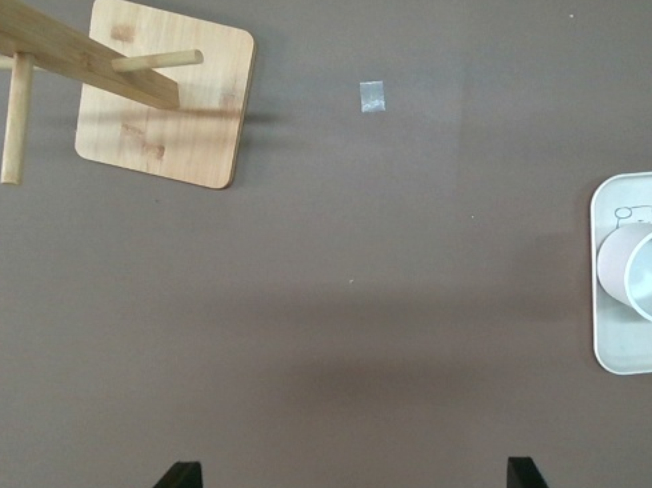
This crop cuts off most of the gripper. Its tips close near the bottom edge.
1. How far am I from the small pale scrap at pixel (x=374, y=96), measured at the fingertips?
0.441 m
